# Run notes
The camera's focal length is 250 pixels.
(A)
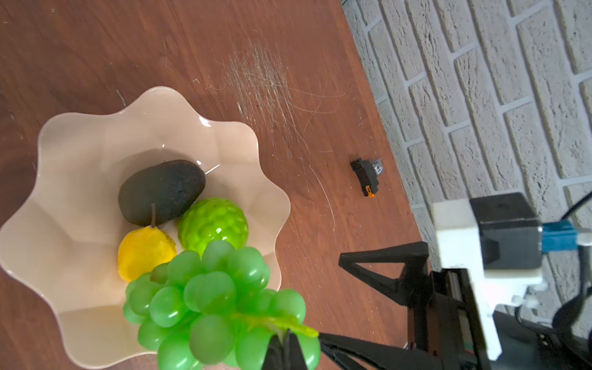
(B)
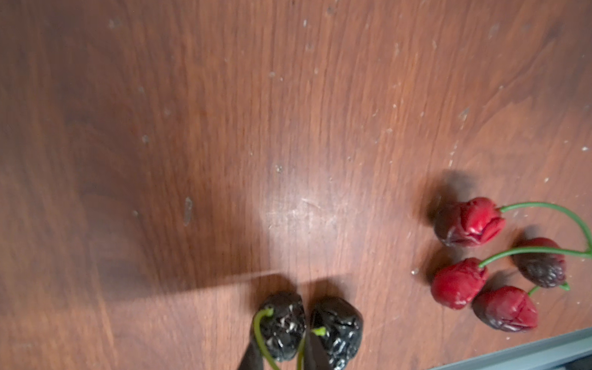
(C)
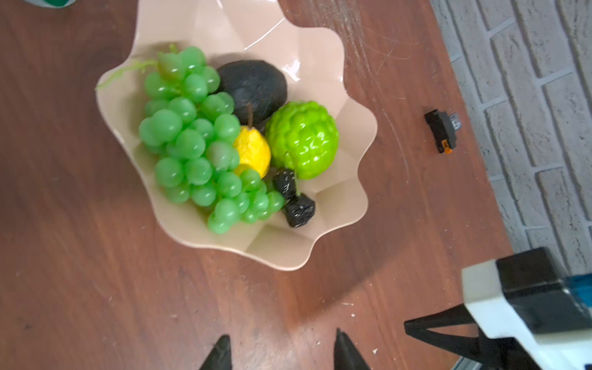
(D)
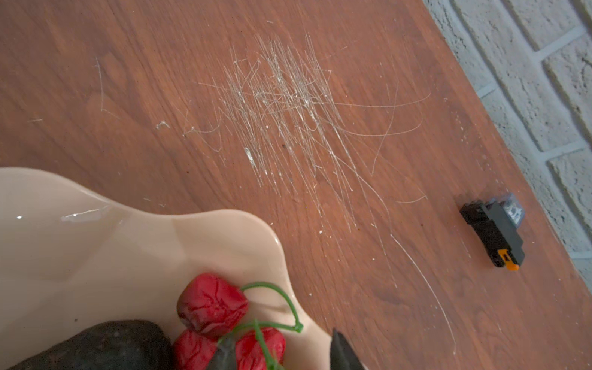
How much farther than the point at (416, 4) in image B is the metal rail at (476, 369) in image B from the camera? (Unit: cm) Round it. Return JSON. {"result_cm": 11}
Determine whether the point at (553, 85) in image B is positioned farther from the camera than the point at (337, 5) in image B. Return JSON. {"result": true}
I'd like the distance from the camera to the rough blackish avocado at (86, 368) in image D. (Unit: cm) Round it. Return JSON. {"result_cm": 9}
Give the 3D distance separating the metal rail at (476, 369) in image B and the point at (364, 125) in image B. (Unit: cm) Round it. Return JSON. {"result_cm": 24}
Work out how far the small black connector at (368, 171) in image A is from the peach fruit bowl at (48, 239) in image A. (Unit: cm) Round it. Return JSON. {"result_cm": 47}
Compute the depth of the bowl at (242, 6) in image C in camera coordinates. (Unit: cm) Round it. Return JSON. {"result_cm": 26}
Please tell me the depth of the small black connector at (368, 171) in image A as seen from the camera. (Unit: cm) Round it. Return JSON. {"result_cm": 51}
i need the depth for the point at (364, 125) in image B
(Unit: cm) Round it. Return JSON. {"result_cm": 11}
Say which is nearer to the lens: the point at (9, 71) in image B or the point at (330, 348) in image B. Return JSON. {"result": "point at (9, 71) in image B"}
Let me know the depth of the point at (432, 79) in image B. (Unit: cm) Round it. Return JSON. {"result_cm": 12}
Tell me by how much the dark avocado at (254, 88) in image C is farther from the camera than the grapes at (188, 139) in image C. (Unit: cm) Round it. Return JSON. {"result_cm": 7}
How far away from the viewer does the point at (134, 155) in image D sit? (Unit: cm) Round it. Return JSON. {"result_cm": 18}
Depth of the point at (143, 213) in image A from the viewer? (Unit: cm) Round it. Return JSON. {"result_cm": 24}
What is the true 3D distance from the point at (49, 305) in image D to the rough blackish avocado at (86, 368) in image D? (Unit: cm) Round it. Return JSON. {"result_cm": 5}
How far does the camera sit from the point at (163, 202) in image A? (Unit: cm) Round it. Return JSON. {"result_cm": 24}
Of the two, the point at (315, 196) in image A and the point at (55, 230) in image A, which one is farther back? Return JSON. {"result": "point at (315, 196) in image A"}
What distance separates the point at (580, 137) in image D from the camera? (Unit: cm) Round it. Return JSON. {"result_cm": 35}
